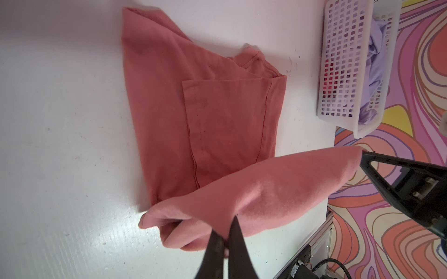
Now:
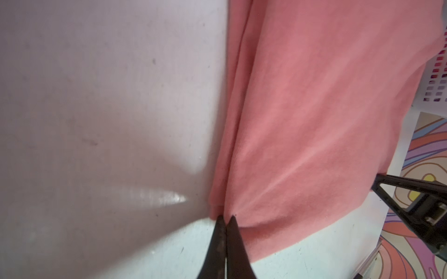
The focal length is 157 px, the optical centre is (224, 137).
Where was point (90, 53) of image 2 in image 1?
[60, 206]
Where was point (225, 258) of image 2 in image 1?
on the gripper
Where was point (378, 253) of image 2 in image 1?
[331, 224]
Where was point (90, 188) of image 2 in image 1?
[70, 249]
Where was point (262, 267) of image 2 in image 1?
[188, 260]
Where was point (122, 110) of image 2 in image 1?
[77, 218]
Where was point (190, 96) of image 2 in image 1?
[108, 200]
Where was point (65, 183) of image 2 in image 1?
[60, 251]
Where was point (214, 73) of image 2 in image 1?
[117, 188]
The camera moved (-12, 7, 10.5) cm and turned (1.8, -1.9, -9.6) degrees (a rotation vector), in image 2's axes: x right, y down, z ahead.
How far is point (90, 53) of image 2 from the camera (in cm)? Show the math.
In image 1: (60, 206)
Lens distortion: small, but non-square pixels can throw off triangulation
Estimated depth ≈ 5.5 cm
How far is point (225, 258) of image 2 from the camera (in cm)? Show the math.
In image 1: it moves with the camera, so can't triangulate
Estimated depth ≈ 6.6 cm
